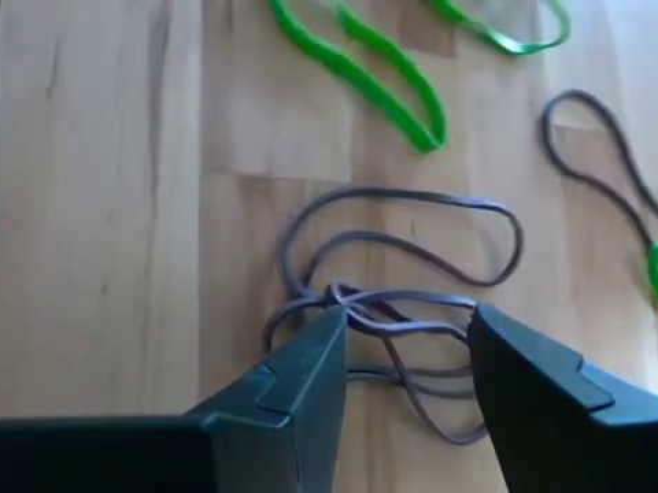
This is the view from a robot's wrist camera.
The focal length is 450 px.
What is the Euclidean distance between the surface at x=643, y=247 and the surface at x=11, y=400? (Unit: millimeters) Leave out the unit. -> 216
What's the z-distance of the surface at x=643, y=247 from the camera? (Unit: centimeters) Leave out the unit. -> 17.4
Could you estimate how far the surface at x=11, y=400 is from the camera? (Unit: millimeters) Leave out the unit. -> 102
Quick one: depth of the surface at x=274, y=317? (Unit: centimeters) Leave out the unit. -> 12.2
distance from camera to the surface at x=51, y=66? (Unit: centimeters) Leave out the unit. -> 11.5
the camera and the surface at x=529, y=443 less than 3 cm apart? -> nope
